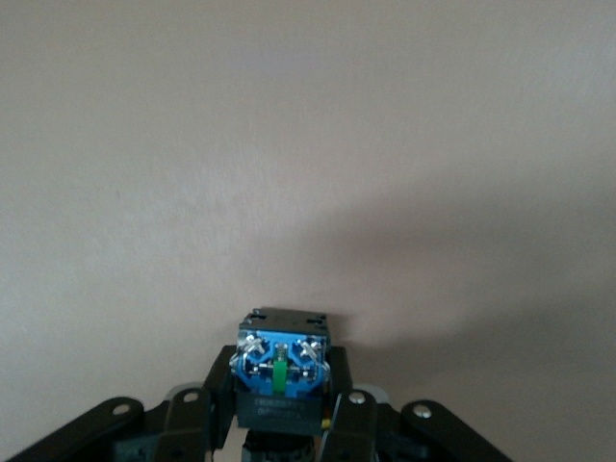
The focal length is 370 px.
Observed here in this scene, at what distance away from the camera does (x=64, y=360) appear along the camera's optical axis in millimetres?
182

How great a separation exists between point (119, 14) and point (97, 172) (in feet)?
0.245

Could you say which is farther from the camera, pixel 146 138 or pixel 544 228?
pixel 146 138

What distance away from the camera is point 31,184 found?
181 millimetres

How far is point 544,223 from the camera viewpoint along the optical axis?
0.152 metres

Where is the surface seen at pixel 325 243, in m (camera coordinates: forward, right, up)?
(0.164, 0.007, -0.005)

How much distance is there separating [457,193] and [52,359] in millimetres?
208

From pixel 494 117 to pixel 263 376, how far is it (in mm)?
138

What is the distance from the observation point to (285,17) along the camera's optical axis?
0.535ft

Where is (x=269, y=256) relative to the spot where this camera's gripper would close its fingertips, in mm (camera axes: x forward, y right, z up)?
(4, -8, 49)

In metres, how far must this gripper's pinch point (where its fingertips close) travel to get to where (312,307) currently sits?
0.029

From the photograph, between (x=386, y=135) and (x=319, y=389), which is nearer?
(x=319, y=389)

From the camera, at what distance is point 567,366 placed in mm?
152

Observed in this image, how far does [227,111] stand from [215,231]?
0.180ft

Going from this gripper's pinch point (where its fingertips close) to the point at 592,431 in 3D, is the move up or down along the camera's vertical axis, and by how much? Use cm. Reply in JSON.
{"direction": "down", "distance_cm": 2.2}

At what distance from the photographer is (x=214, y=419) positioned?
0.394 ft

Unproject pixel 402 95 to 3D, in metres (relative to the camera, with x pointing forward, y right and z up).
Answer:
(0.158, 0.039, 0.058)

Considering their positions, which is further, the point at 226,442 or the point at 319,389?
the point at 226,442

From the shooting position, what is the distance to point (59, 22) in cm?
17.7

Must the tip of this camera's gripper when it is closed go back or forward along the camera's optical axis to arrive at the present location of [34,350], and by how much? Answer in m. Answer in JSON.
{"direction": "forward", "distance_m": 0.020}

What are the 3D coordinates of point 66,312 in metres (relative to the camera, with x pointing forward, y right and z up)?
(0.181, -0.120, -0.039)

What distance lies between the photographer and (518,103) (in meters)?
0.152

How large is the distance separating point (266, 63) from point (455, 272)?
0.123 meters

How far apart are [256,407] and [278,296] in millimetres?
47

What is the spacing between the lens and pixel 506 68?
0.152 m
